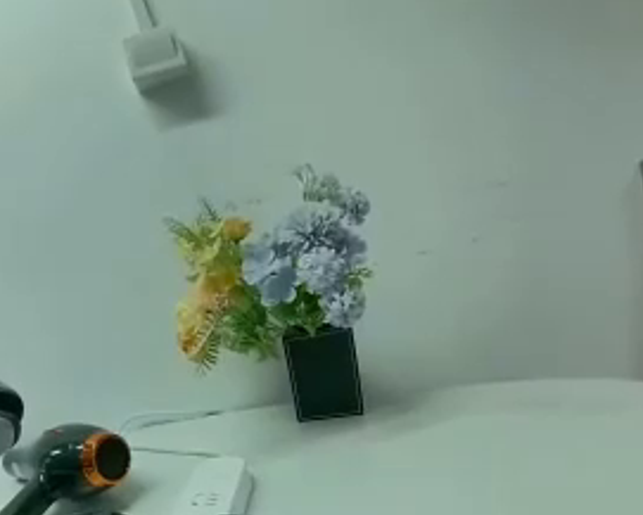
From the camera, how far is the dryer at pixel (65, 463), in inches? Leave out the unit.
10.1
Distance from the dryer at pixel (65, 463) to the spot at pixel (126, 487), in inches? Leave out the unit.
3.9
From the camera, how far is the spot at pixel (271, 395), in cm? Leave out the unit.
57.0
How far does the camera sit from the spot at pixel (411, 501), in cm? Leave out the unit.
29.2
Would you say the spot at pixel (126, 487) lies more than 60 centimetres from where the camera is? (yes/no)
No
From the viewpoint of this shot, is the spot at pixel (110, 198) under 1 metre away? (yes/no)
Yes
